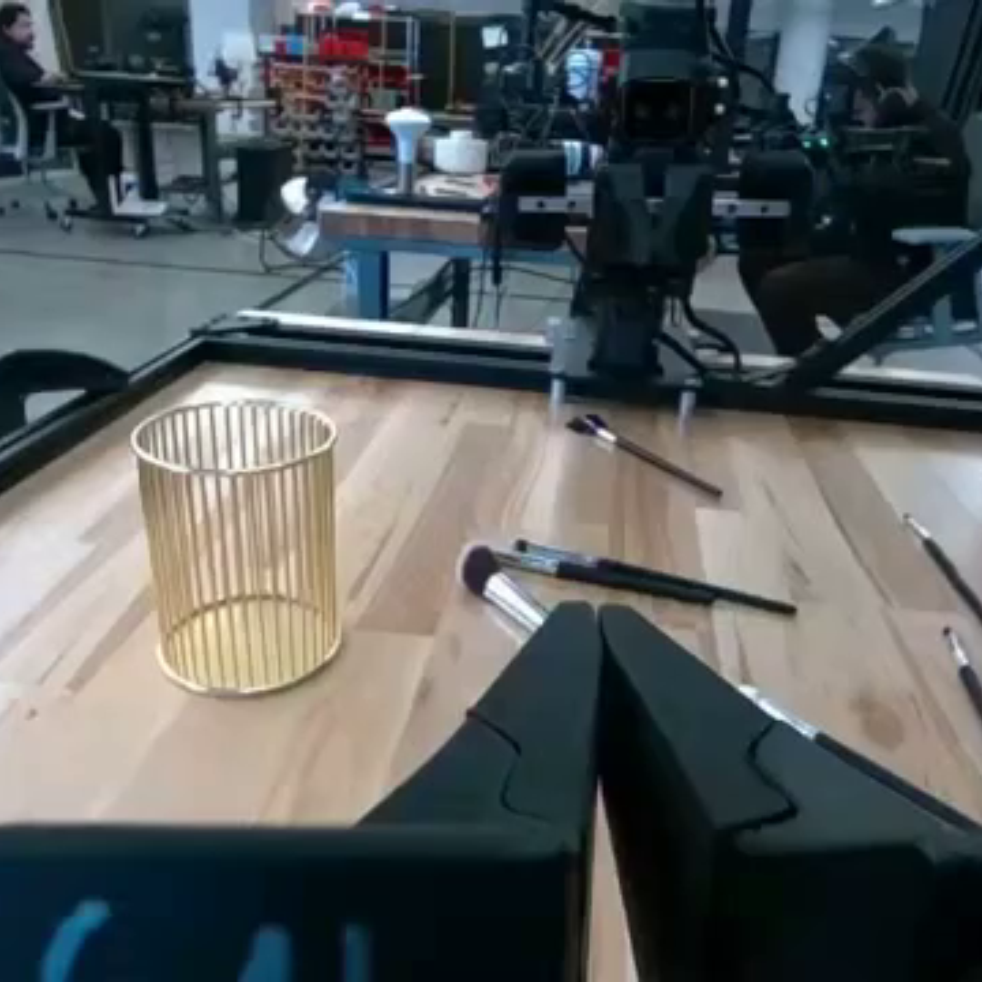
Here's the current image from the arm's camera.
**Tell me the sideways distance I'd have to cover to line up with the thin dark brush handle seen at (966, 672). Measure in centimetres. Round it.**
Something like 19 centimetres to the right.

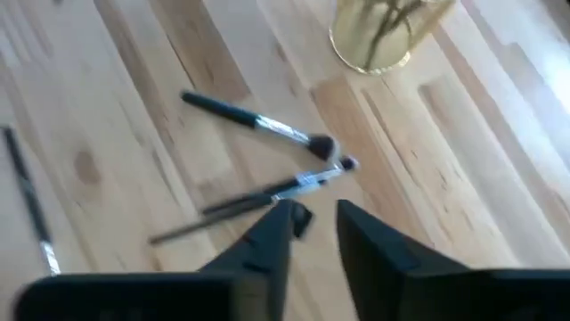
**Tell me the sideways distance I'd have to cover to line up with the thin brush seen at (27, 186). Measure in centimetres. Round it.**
Something like 23 centimetres to the left.

